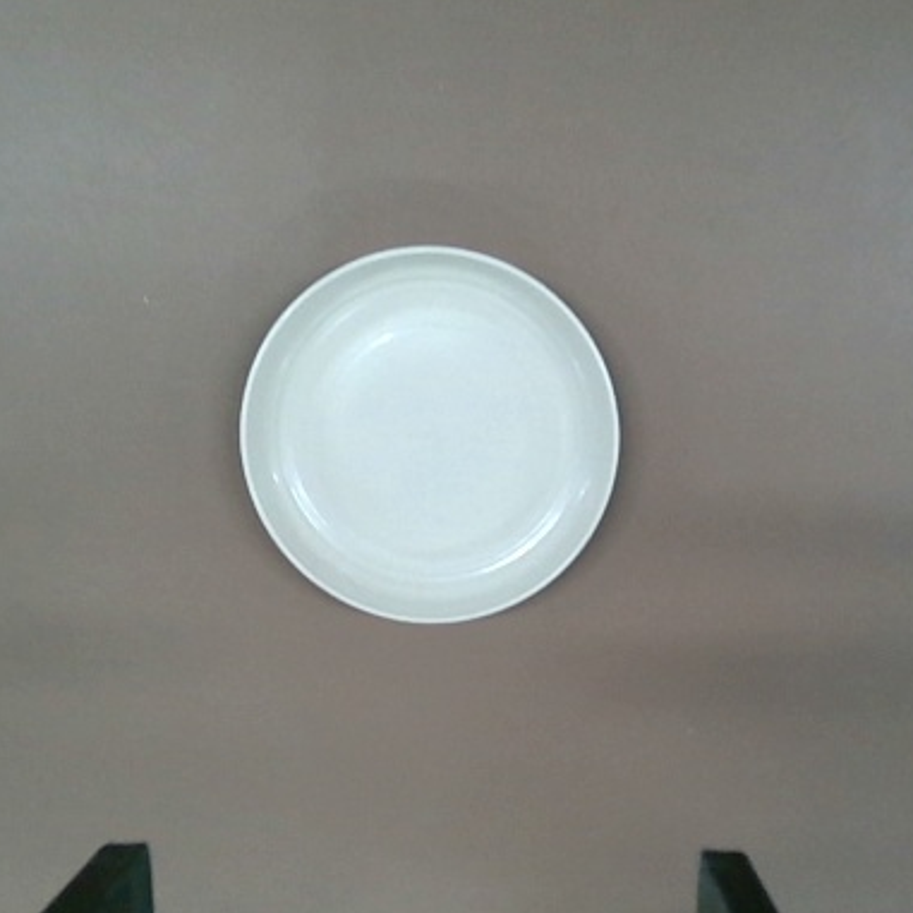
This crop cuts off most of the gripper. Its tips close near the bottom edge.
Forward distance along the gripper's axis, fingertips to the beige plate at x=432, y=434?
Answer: 35.3 cm.
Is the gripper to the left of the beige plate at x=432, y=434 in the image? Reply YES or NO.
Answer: NO.
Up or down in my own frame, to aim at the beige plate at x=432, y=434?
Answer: Up.
